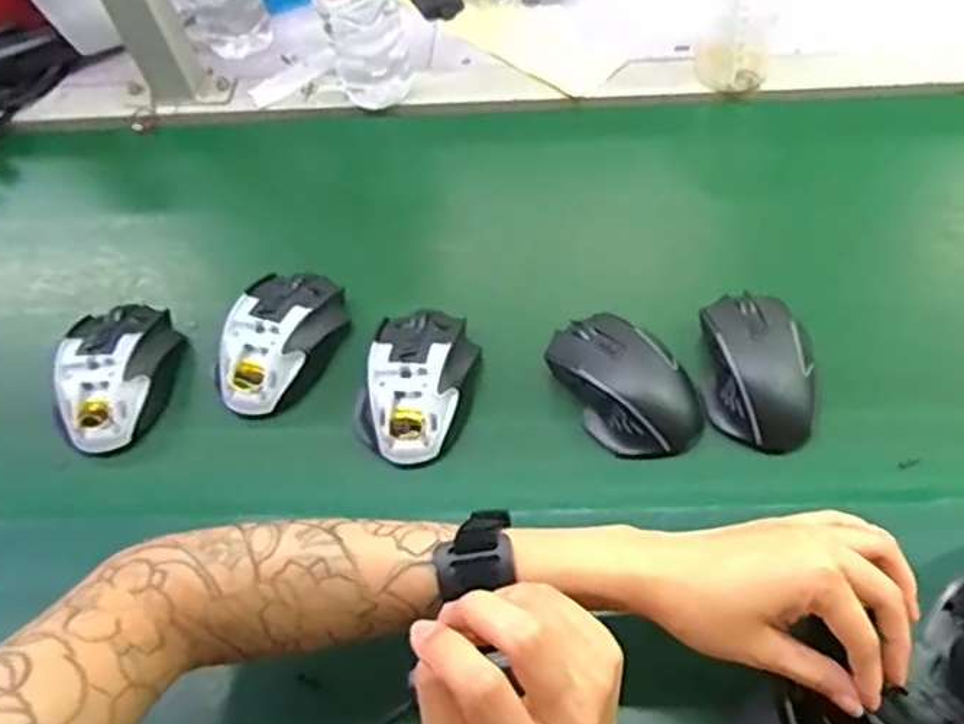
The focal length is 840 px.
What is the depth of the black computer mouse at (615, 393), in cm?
55.4
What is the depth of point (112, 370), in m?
0.565
